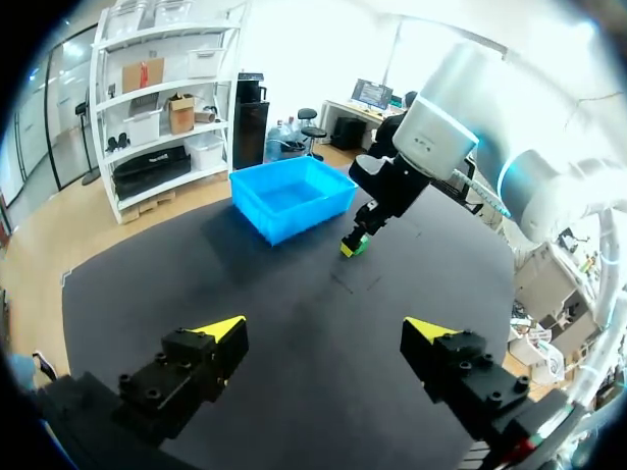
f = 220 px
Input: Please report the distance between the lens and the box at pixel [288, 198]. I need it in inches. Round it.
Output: 19 in.
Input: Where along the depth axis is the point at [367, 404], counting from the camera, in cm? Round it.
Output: 20 cm.
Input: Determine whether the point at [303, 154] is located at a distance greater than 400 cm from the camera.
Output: No.
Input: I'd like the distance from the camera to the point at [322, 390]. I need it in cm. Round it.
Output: 21 cm.
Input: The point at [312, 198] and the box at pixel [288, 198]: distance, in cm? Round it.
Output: 6 cm.
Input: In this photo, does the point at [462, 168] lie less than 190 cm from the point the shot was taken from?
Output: Yes.
